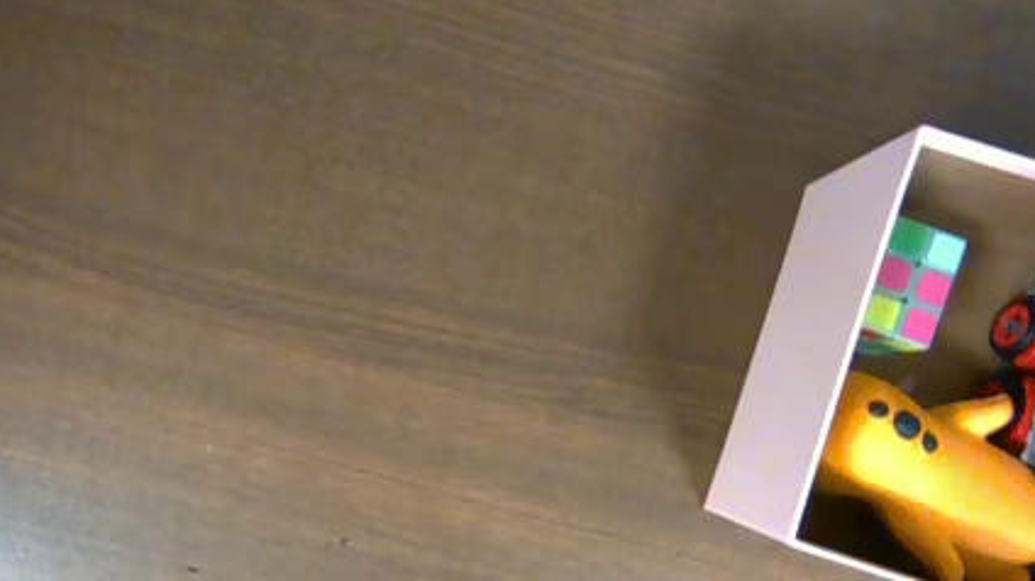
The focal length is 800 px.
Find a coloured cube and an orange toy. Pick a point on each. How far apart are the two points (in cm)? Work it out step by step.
Coloured cube: at (919, 269), depth ≈ 37.4 cm
Orange toy: at (972, 516), depth ≈ 36.6 cm
Difference in the image plane ≈ 11.8 cm
Depth difference = 37.4 − 36.6 = 0.8 cm
Total distance = √(difference in the image plane² + depth difference²) = √(11.8² + 0.8²) = 11.8 cm
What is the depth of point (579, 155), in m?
0.435
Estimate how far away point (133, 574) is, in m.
0.436
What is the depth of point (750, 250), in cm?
43.5
